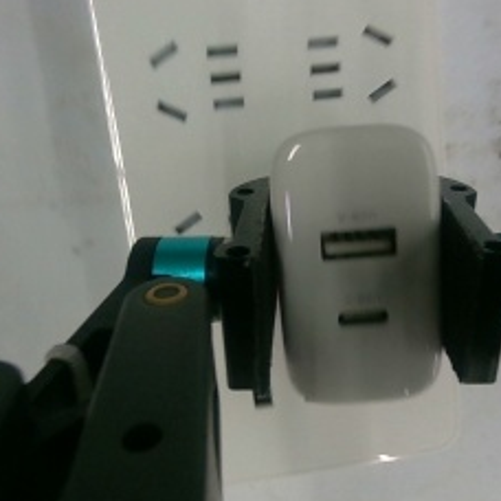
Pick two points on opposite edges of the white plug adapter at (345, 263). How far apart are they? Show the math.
Actual span ~ 2.8 cm
Opposite edges: (281, 264), (439, 262)
Span in pixels = sqrt((439 - 281)**2 + (264 - 262)**2) = 158 px
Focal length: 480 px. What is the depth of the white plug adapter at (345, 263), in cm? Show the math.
Distance from the camera = focal length * actual span / span in pixels = 480 * 2.8 / 158 = 8.5 cm
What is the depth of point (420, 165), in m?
0.083
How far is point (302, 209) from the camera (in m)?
0.083
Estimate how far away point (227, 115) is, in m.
0.121
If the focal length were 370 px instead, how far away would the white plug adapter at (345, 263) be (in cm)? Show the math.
Distance from the camera = focal length * actual span / span in pixels = 370 * 2.8 / 158 = 6.6 cm
